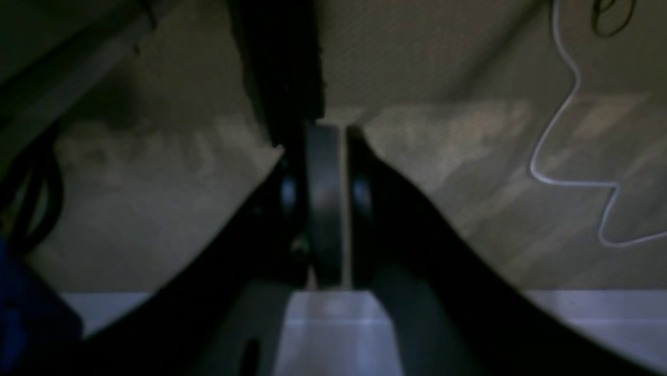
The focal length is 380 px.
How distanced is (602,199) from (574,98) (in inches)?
12.14

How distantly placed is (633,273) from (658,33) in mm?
728

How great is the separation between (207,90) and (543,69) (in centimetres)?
59.5

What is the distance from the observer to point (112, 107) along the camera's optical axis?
2.375 feet

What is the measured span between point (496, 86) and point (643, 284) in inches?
34.09

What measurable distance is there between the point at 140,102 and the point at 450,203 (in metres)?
0.674

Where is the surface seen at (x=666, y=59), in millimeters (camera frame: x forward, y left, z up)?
(639, -574, 221)

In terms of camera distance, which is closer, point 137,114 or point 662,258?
point 137,114

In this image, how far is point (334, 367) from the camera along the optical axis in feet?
3.355

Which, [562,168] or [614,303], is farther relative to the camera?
[614,303]

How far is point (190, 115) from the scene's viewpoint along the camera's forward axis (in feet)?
2.409

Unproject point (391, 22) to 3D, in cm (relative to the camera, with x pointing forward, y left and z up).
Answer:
(60.6, -9.3, 26.3)

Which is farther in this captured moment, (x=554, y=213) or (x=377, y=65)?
(x=554, y=213)

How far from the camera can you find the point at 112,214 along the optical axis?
91.0 cm

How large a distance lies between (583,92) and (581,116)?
0.174ft

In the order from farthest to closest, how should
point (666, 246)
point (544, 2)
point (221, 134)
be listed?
point (666, 246) → point (221, 134) → point (544, 2)

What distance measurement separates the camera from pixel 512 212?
0.889 meters

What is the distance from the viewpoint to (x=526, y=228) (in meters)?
0.926

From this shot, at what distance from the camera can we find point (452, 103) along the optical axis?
0.700m

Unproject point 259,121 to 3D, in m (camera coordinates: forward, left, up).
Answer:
(0.748, 0.145, 0.128)

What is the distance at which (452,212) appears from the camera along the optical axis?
2.915 ft

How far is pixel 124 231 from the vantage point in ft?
3.108

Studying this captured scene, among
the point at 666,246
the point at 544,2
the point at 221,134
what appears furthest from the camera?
the point at 666,246
